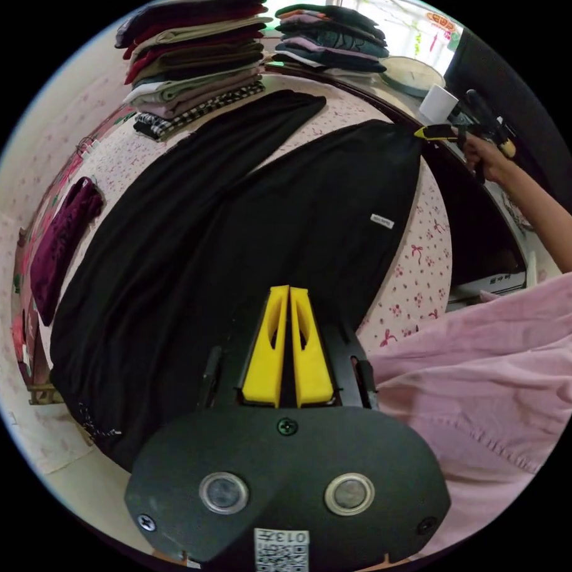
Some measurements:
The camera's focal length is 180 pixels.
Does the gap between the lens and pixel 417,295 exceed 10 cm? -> Yes.
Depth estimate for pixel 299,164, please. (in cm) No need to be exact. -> 29 cm.
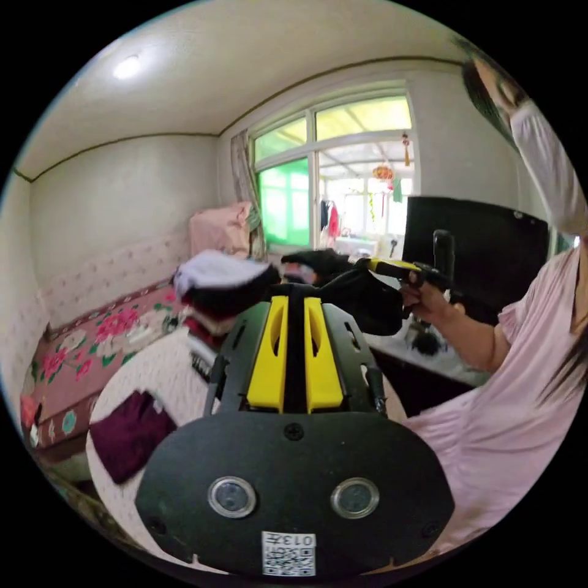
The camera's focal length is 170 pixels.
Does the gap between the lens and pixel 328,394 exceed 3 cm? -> Yes.
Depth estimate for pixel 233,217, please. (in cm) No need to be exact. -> 184 cm.
